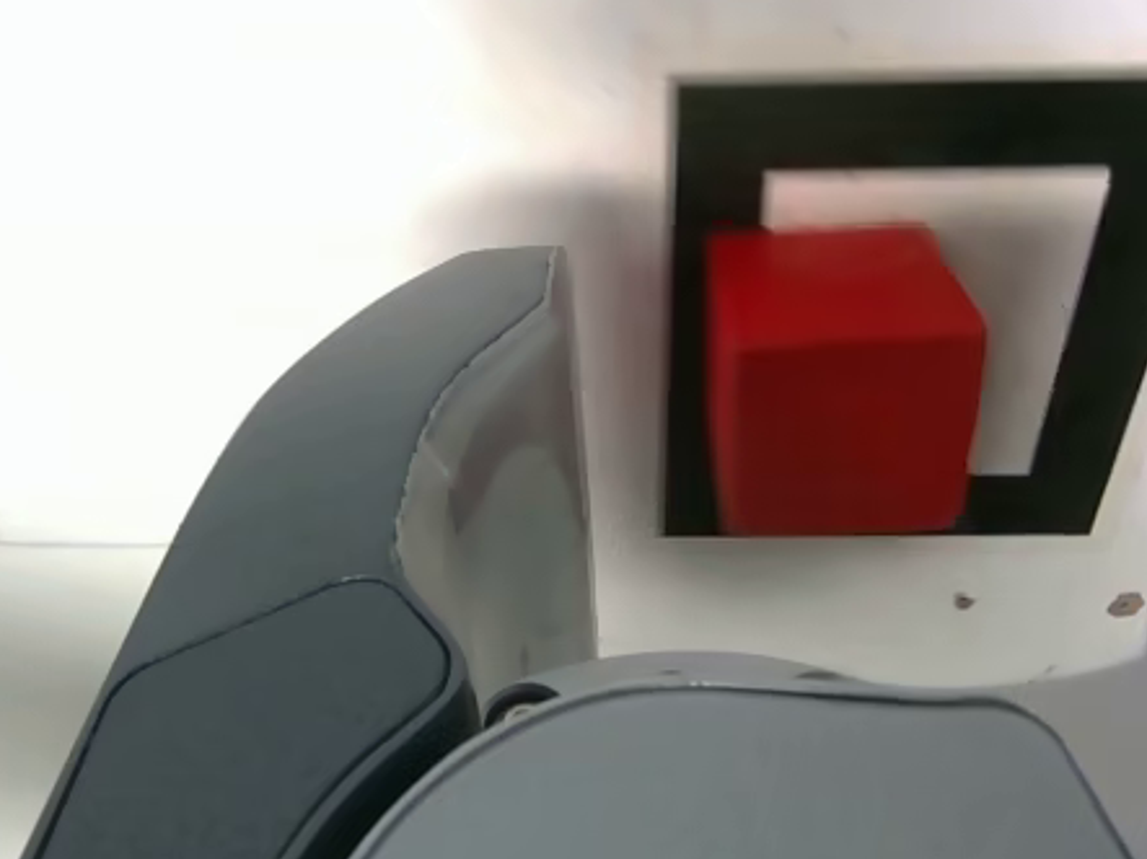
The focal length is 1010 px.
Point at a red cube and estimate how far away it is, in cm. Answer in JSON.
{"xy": [845, 350], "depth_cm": 16.0}
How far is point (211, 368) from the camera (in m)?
0.210
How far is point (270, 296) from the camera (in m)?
0.200
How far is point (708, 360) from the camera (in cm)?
20.3
